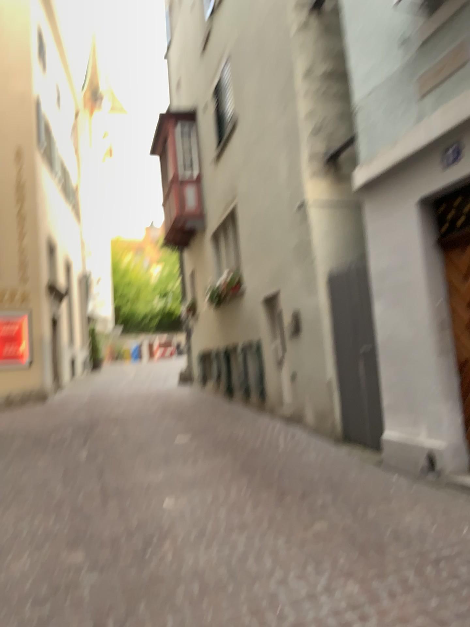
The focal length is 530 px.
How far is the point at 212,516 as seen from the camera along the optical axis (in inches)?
160

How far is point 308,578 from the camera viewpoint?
2965 mm

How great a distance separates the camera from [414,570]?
2939 mm

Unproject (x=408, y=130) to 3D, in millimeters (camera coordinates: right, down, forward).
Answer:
(1489, -1565, 4551)

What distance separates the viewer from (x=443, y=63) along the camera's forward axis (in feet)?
13.8

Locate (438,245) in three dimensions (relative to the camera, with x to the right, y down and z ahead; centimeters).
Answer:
(174, -58, 455)

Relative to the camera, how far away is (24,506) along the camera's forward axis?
177 inches

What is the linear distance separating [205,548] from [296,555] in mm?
621

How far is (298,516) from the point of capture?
389cm

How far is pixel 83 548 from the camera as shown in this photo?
3633 millimetres

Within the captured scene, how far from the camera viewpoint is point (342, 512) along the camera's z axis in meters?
3.91

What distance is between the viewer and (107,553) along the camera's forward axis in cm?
354

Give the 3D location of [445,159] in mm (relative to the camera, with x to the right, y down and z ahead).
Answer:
(1692, -1230, 4266)

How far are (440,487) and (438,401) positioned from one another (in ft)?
2.26
